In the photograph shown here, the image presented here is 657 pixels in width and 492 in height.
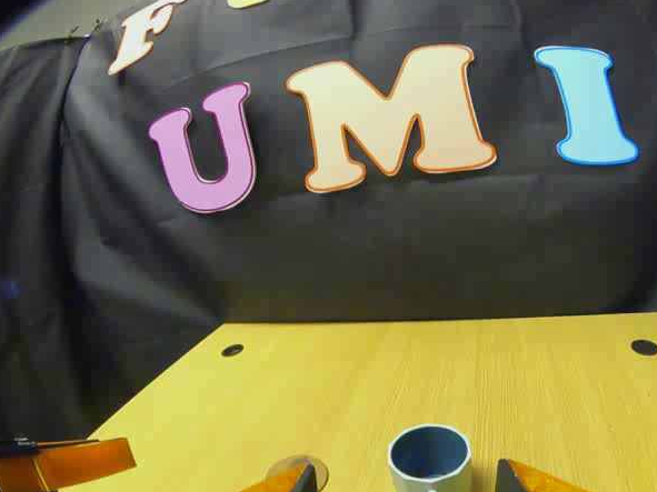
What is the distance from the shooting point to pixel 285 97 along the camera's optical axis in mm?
699

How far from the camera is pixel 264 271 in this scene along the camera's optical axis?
81.1cm

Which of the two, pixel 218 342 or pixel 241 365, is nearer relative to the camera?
pixel 241 365

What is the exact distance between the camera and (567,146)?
1.698 ft

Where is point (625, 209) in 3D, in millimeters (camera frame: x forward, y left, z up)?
(484, -522, 112)

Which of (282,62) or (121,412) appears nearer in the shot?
(121,412)

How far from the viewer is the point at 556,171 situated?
0.54m

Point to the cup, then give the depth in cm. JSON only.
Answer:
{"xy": [430, 471], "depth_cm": 27.9}

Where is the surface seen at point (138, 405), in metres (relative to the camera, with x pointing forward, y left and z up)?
(0.535, 0.376, -0.301)

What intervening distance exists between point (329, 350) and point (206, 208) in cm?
43.0

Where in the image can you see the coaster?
(322, 478)

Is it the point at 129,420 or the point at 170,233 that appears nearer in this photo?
the point at 129,420

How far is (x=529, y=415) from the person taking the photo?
33.4 cm

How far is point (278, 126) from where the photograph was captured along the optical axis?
2.358ft

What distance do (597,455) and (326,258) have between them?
62.9cm

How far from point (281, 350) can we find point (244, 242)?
0.950ft

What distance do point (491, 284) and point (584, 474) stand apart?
0.45m

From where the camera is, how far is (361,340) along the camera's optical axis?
657mm

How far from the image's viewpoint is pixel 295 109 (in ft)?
2.30
